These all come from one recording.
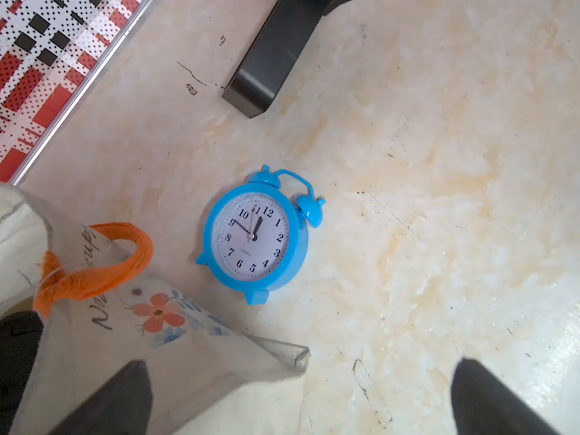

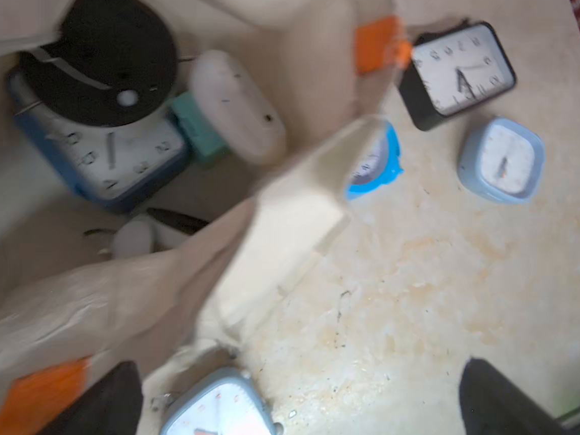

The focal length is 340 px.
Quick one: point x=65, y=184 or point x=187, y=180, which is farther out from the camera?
Point x=187, y=180.

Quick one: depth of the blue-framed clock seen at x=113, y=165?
12.6 inches.

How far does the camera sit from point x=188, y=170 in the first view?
17.0 inches.

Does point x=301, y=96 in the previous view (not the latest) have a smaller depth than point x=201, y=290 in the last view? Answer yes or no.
No.

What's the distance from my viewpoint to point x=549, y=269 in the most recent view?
18.1 inches.

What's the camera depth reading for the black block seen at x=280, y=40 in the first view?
13.0 inches.

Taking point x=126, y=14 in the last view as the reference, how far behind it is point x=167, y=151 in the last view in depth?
2.1 inches.

